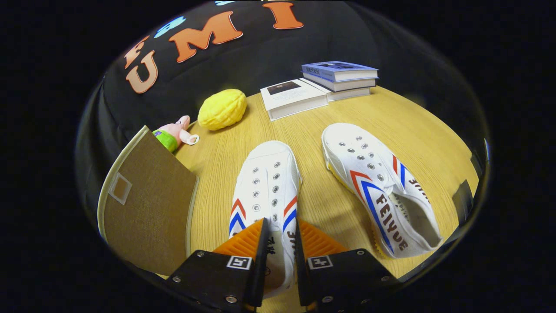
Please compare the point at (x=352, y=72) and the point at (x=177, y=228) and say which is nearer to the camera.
point at (x=177, y=228)
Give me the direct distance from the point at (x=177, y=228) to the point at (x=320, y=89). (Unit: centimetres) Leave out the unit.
48.7
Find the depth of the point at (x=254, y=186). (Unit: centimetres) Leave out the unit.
16.8
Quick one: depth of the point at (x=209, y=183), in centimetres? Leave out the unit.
24.7
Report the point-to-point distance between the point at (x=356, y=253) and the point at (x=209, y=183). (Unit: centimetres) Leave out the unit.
26.5
